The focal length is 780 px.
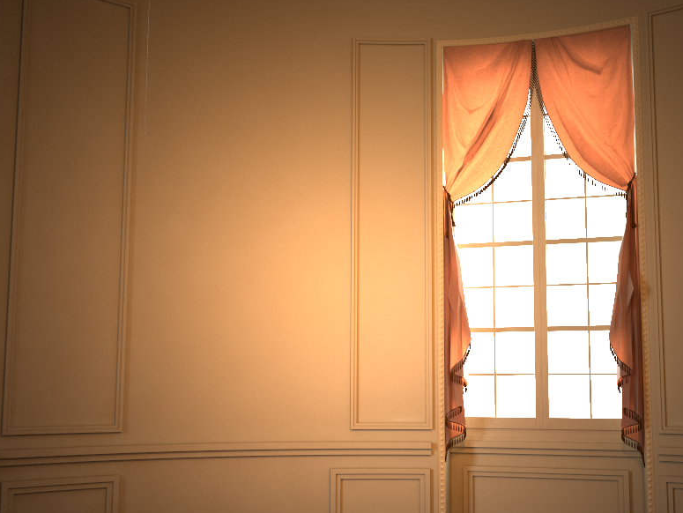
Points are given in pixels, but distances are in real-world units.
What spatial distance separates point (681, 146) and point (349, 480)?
3.12 metres

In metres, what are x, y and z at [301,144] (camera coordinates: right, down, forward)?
(-0.28, -0.79, 5.63)

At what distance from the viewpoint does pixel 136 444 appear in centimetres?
491

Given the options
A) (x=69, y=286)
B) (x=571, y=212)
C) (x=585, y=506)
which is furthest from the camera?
(x=571, y=212)

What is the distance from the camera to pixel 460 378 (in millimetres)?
5299

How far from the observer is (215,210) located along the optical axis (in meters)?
5.38

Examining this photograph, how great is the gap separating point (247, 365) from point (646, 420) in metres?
2.64

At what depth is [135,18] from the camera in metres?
5.33

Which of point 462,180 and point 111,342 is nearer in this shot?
point 111,342

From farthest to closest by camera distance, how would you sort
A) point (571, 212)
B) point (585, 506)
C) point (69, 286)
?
1. point (571, 212)
2. point (585, 506)
3. point (69, 286)

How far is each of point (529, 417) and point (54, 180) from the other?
138 inches

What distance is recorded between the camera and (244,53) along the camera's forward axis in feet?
18.5

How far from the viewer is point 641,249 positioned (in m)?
5.11

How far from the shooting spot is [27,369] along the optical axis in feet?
15.2

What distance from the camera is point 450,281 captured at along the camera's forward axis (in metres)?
5.37

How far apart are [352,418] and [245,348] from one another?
87 centimetres

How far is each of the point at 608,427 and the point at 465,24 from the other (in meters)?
3.04

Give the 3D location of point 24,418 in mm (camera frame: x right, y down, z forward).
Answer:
(-1855, 947, 4568)

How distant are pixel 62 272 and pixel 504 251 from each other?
9.85 feet

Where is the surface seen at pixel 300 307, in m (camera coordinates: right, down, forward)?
(-0.28, 0.35, 5.42)

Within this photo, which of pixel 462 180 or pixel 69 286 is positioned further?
pixel 462 180

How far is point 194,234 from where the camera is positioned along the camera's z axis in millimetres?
5298

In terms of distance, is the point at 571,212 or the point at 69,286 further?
the point at 571,212
